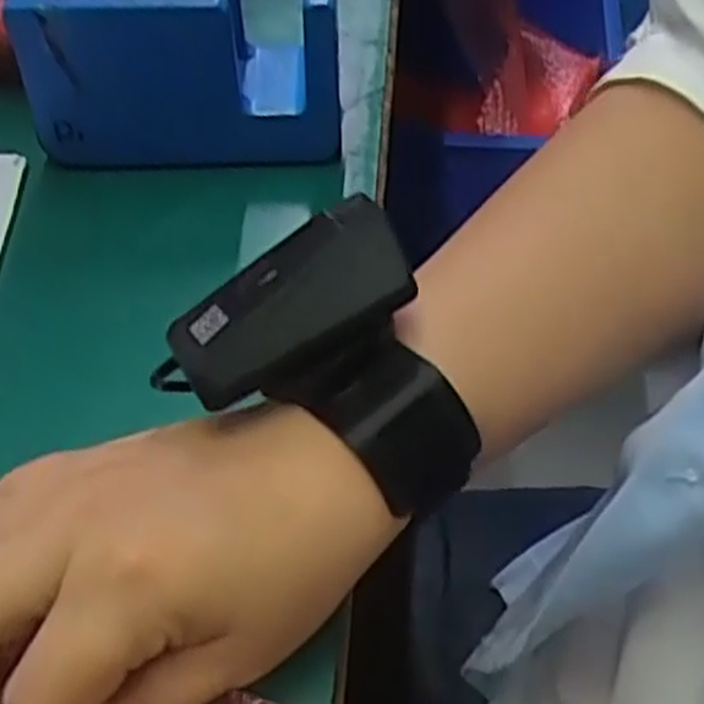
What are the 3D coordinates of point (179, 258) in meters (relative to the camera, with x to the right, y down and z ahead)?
(-0.079, -0.043, 0.419)

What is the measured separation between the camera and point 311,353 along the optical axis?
0.257 m

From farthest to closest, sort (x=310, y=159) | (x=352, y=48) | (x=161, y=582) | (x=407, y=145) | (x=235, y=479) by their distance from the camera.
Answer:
1. (x=407, y=145)
2. (x=352, y=48)
3. (x=310, y=159)
4. (x=235, y=479)
5. (x=161, y=582)

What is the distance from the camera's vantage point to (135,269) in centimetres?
42.1

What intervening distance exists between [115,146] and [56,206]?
0.041 meters

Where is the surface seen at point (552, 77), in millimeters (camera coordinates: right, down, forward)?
(237, -324, 1083)

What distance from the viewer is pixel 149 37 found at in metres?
0.359

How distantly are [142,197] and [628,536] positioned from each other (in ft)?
0.902

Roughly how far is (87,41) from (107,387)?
6.28 inches

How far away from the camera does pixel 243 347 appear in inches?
9.94

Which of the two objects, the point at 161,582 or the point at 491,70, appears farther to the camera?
the point at 491,70

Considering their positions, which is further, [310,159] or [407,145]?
[407,145]

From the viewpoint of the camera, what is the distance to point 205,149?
397 millimetres

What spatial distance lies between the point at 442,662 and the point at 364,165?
0.925ft

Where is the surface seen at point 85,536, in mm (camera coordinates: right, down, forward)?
(-67, 46, 227)

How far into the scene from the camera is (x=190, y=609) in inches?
8.90

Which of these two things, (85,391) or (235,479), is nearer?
(235,479)

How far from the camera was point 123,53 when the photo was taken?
0.363m

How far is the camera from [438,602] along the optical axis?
1.689ft

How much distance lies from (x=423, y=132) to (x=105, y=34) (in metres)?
0.623

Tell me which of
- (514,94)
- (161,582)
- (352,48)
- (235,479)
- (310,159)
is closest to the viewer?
(161,582)

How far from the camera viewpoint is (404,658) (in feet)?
1.683

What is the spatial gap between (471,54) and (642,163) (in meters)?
0.856
